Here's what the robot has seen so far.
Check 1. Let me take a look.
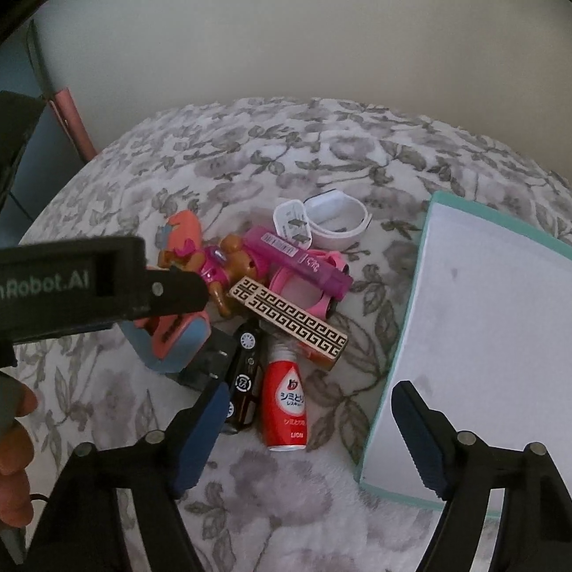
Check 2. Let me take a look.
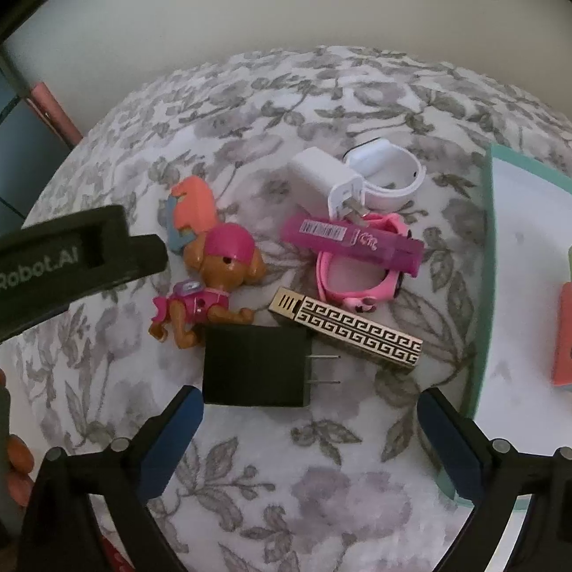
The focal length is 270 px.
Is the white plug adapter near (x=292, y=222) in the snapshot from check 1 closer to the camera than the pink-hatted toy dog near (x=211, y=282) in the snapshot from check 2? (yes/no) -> No.
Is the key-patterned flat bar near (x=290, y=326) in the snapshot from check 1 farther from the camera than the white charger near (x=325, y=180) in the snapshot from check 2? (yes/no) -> Yes.
